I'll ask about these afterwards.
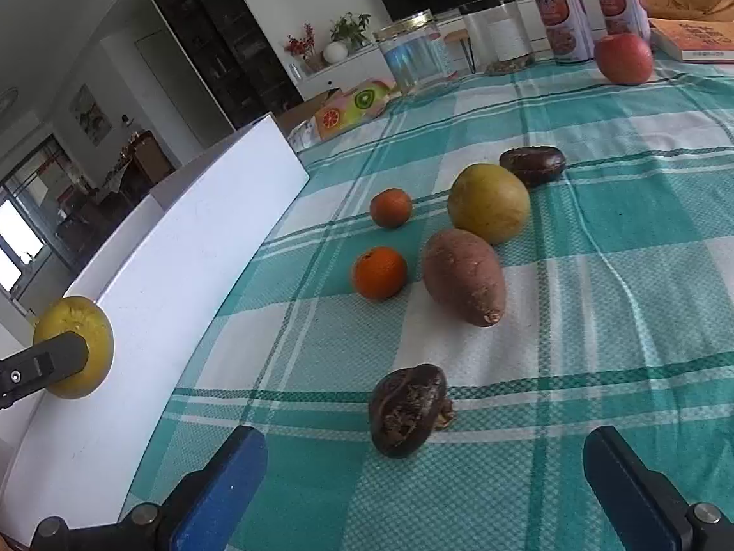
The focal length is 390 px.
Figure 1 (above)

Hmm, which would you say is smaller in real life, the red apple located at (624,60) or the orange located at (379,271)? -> orange
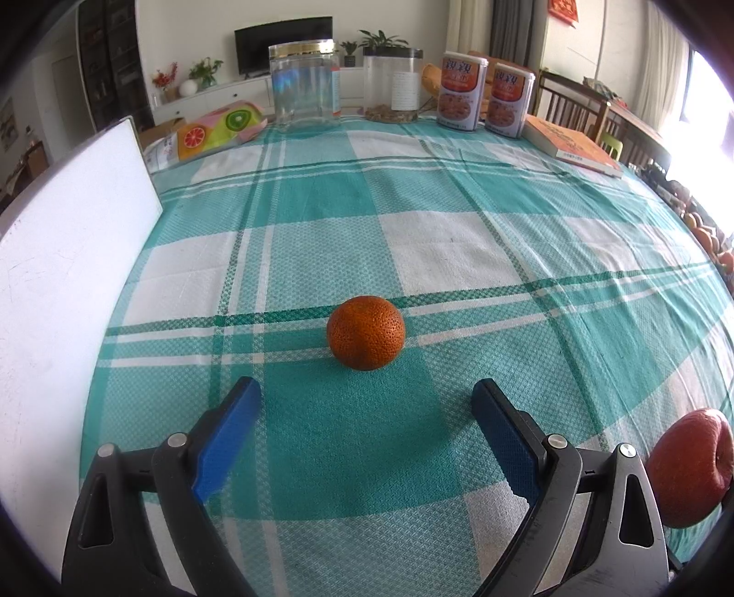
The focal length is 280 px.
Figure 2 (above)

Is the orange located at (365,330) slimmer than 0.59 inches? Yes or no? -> No.
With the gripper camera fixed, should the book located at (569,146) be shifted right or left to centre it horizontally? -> left
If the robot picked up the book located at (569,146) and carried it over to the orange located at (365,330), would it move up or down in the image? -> down
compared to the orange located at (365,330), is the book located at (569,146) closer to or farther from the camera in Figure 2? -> farther
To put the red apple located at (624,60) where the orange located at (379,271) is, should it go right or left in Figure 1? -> left
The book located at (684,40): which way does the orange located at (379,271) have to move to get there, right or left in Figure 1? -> right
